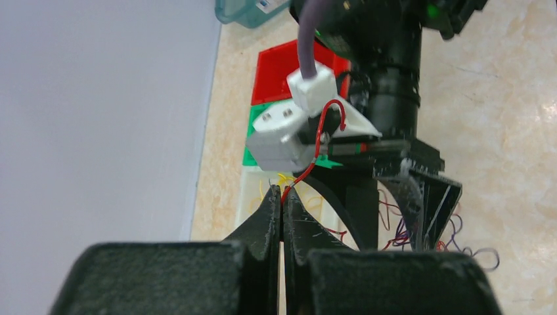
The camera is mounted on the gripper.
- Compute the depth of pixel (54, 104) in camera coordinates. (in inches) No need to be exact. Leave out the unit.
= 21
- Quick one: depth of pixel (240, 147), in inches? No need to be exact. Leave out the unit.
= 27
- Depth of pixel (61, 23) from the viewer, in inches? No need to be exact. Leave out the unit.
= 22
- Tell me if pixel (161, 224) is beyond 52 inches from the camera. True or false?
= false
- Please tell me the depth of pixel (134, 90) as seen from the camera. (in inches) No need to be exact. Leave out the unit.
= 26
- Is pixel (335, 177) in front of pixel (127, 166), as seen from the camera? True or false?
= true
